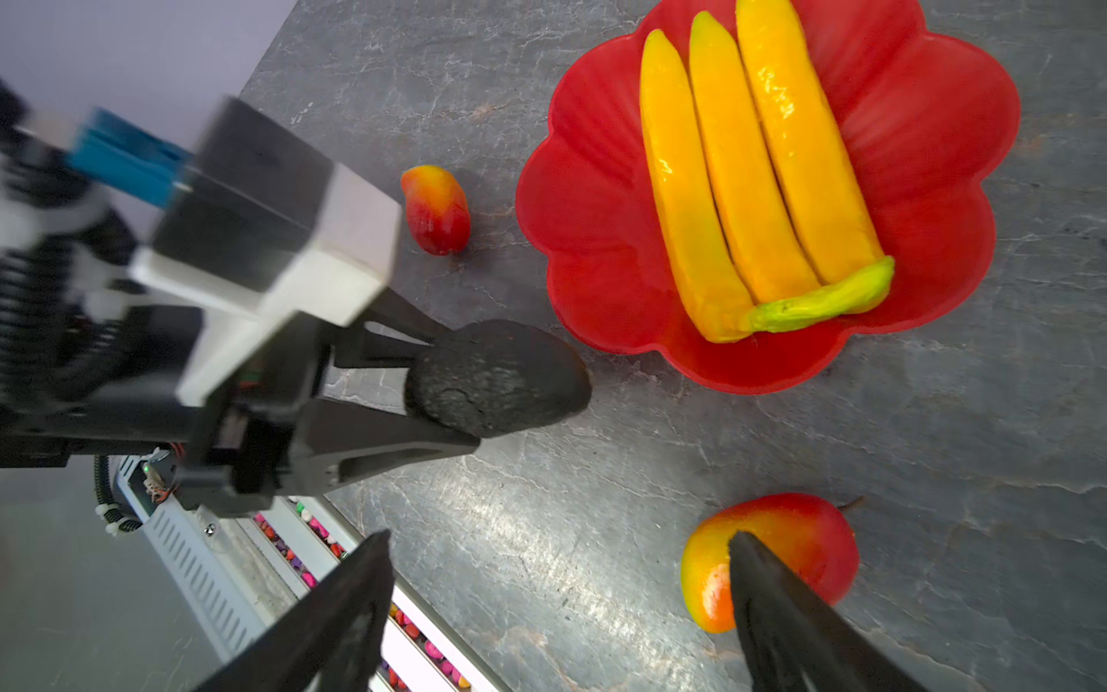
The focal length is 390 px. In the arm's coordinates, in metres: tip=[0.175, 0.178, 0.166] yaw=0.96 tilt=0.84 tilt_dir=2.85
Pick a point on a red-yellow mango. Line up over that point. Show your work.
Red-yellow mango: pixel (797, 540)
Going straight down, the gripper lands at: (639, 502)
Gap right in the image ≈ 0.073 m
Gap up in the image ≈ -0.011 m
Image right, in the arm's axes = (cos(yaw), sin(yaw)) = (cos(0.96), sin(0.96)) = (0.574, 0.819)
Image up, in the arm's axes = (-sin(yaw), cos(yaw)) = (-0.819, 0.574)
Move = gap right * image right + gap up * image up = 0.073 * (0.574, 0.819) + (-0.011) * (-0.819, 0.574) = (0.051, 0.053) m
Target = tip + move = (0.175, 0.178) + (0.051, 0.053) = (0.226, 0.231) m
Distance to move = sqrt(0.051^2 + 0.053^2) = 0.074 m
Lined up to begin with (within 0.02 m)? 0.074 >= 0.02, so no
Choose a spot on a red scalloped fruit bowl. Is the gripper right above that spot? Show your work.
Red scalloped fruit bowl: pixel (947, 151)
Going straight down, the gripper lands at: (639, 502)
Gap right in the image ≈ 0.171 m
Gap up in the image ≈ 0.161 m
Image right, in the arm's axes = (cos(yaw), sin(yaw)) = (cos(0.96), sin(0.96)) = (0.574, 0.819)
Image up, in the arm's axes = (-sin(yaw), cos(yaw)) = (-0.819, 0.574)
Move = gap right * image right + gap up * image up = 0.171 * (0.574, 0.819) + 0.161 * (-0.819, 0.574) = (-0.034, 0.232) m
Target = tip + move = (0.175, 0.178) + (-0.034, 0.232) = (0.141, 0.410) m
Distance to move = sqrt((-0.034)^2 + 0.232^2) = 0.234 m
Lined up (within 0.02 m)? 0.234 >= 0.02, so no
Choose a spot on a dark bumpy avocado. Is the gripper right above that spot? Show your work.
Dark bumpy avocado: pixel (497, 379)
Going straight down, the gripper lands at: (639, 502)
Gap right in the image ≈ -0.044 m
Gap up in the image ≈ 0.054 m
Image right, in the arm's axes = (cos(yaw), sin(yaw)) = (cos(0.96), sin(0.96)) = (0.574, 0.819)
Image up, in the arm's axes = (-sin(yaw), cos(yaw)) = (-0.819, 0.574)
Move = gap right * image right + gap up * image up = -0.044 * (0.574, 0.819) + 0.054 * (-0.819, 0.574) = (-0.069, -0.005) m
Target = tip + move = (0.175, 0.178) + (-0.069, -0.005) = (0.106, 0.173) m
Distance to move = sqrt((-0.069)^2 + (-0.005)^2) = 0.069 m
Lined up (within 0.02 m)? 0.069 >= 0.02, so no
